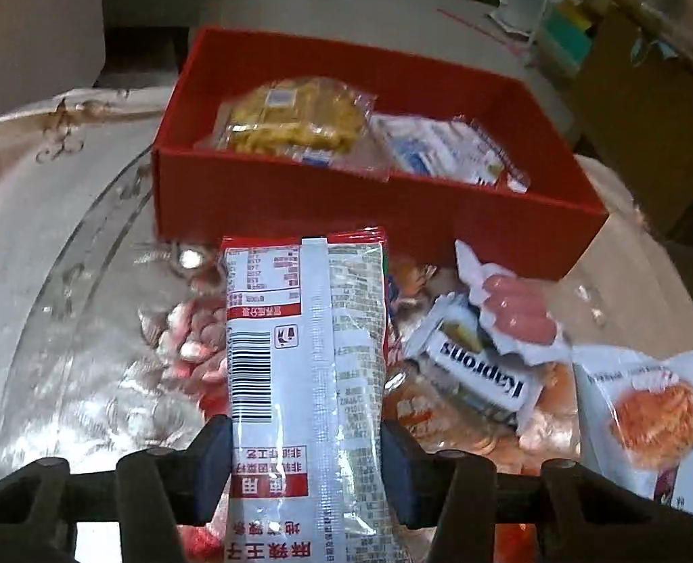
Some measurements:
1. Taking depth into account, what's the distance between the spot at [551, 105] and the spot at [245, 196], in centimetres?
Around 119.0 centimetres, point to point.
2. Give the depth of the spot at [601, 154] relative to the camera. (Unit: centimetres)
85.4 centimetres from the camera.
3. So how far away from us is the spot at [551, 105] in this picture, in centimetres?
Somewhere near 120.7 centimetres.
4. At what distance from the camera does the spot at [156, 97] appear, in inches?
15.4 inches, roughly.
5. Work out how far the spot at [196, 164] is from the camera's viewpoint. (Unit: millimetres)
Close to 253 millimetres.
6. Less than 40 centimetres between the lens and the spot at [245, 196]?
Yep
